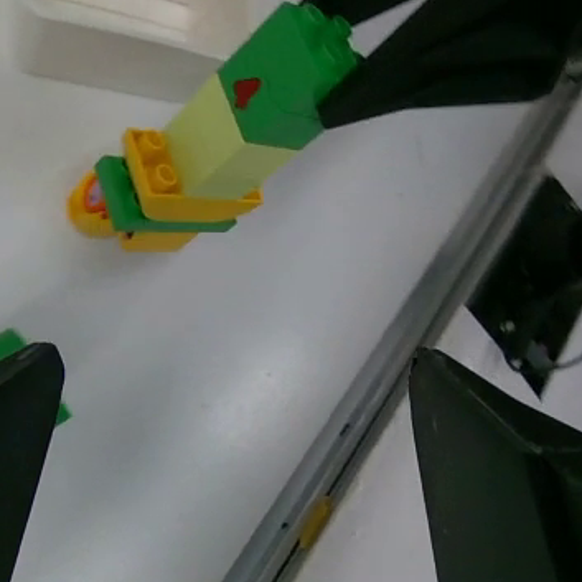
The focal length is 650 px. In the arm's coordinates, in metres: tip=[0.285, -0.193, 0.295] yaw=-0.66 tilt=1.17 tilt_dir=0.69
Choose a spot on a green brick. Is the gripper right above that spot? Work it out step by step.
Green brick: at (300, 53)
Going straight down, the gripper lands at: (32, 414)
Gap right in the picture ≈ 0.038 m
Gap up in the picture ≈ 0.108 m
Picture right, in the arm's axes = (cos(yaw), sin(yaw)) = (cos(-0.66), sin(-0.66)) = (0.790, -0.613)
Picture up, in the arm's axes = (-sin(yaw), cos(yaw)) = (0.613, 0.790)
Move = gap right · picture right + gap up · picture up = 0.038 · (0.790, -0.613) + 0.108 · (0.613, 0.790) = (0.096, 0.062) m
Goal = tip + move = (0.285, -0.193) + (0.096, 0.062) = (0.381, -0.131) m
Length of the move = √(0.096² + 0.062²) = 0.114 m
Lined up (within 0.02 m)? 0.114 ≥ 0.02, so no
